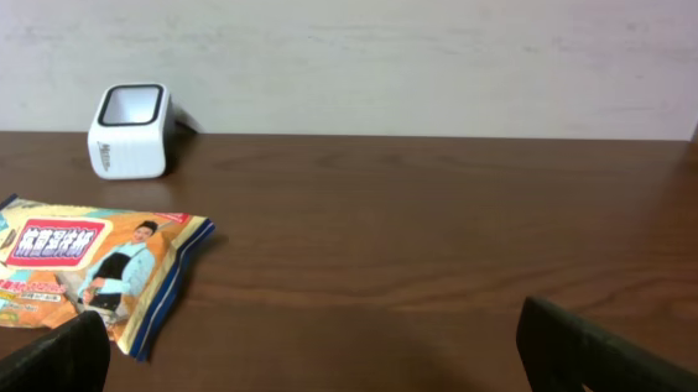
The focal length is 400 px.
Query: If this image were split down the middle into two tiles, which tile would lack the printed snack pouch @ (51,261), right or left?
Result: Right.
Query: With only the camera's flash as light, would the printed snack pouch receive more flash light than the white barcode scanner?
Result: Yes.
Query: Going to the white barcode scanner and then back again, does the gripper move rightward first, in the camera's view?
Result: No.
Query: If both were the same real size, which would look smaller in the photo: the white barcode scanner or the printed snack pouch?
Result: The white barcode scanner.
